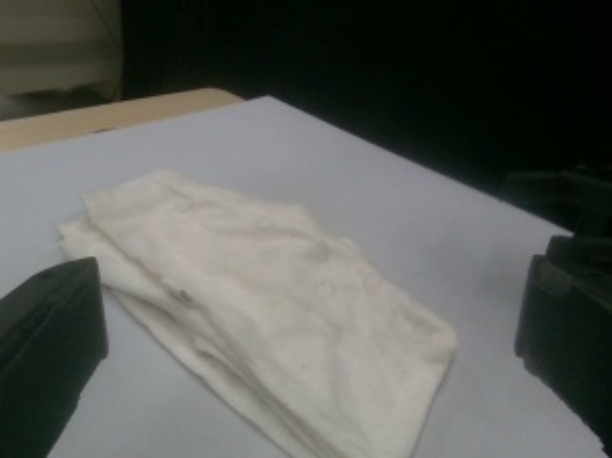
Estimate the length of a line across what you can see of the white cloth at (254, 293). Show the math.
Physical size ≈ 26.5 cm
Edges: (123, 184), (420, 432)
Size in the image = √((420 - 123)² + (432 - 184)²) = 387 px
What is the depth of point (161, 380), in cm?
23.8
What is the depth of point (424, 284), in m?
0.36
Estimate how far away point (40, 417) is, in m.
0.07
